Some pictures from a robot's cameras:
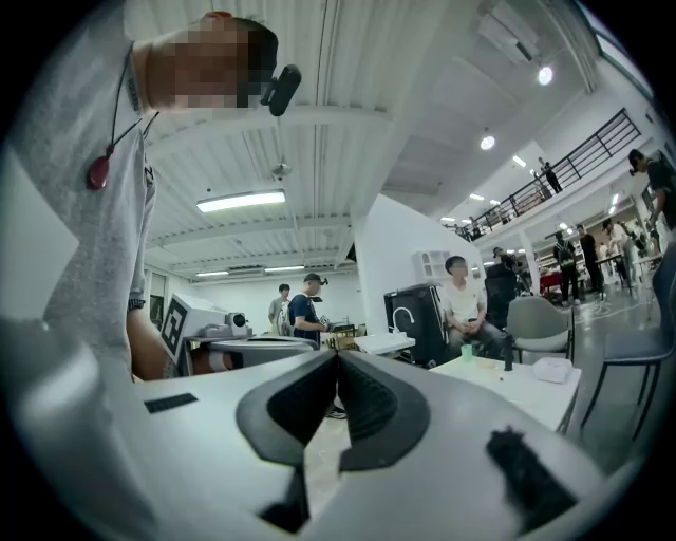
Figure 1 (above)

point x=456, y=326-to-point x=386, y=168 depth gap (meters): 0.40
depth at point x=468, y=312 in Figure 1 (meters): 1.24
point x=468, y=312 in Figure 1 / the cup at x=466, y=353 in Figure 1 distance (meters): 0.72
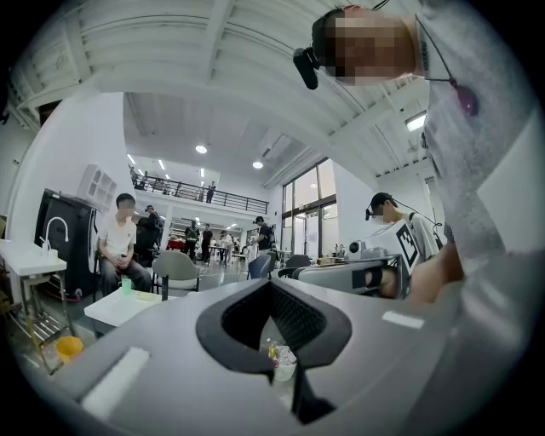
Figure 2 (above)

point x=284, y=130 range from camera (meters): 1.55
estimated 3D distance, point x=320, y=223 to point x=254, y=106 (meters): 4.33
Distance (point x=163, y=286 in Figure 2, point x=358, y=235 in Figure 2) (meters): 3.79
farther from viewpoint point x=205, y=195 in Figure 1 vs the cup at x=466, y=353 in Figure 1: point x=205, y=195 in Figure 1
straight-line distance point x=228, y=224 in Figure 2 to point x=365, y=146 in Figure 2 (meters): 7.10
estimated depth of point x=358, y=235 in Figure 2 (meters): 2.97
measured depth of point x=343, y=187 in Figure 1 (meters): 2.17
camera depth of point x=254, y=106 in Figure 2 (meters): 1.19
